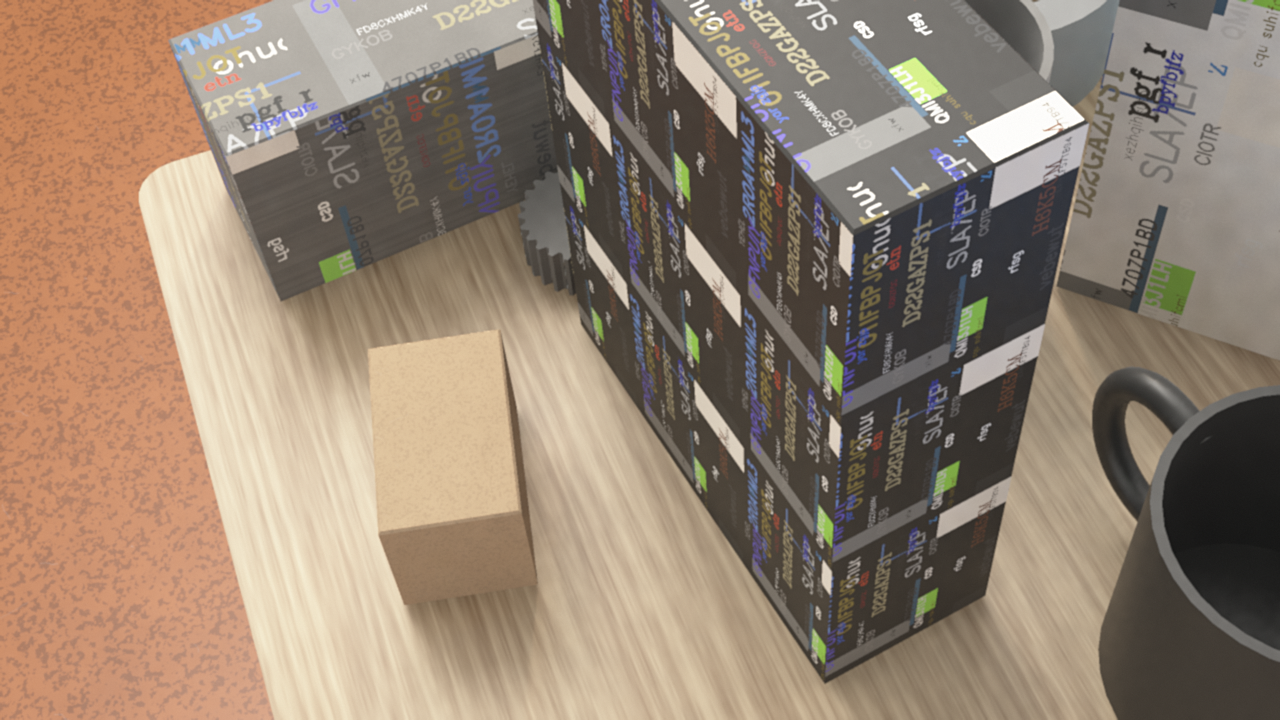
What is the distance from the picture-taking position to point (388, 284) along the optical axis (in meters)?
0.609

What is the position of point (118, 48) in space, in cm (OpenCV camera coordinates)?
(-53.2, -31.8, 172.0)

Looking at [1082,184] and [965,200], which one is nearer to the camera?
[965,200]

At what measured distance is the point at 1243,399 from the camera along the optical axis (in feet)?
1.497

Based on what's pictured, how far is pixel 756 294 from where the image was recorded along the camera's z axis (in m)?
0.407

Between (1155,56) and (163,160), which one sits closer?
(1155,56)

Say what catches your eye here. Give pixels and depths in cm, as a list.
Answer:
- mug (1212, 546): 52.2 cm

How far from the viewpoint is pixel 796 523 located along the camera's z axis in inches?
18.11

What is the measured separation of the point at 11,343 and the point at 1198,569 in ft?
4.032

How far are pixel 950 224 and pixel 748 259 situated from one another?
0.204 feet

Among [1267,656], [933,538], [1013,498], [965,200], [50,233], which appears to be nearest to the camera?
[965,200]

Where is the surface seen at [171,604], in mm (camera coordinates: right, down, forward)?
(-371, 194, 1335)

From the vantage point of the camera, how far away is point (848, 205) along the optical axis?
34.2 centimetres

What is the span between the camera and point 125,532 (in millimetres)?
1378

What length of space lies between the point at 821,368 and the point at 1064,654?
17.1 cm

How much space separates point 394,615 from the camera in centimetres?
53.0

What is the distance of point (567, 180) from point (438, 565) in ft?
0.410

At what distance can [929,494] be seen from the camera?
1.462 ft
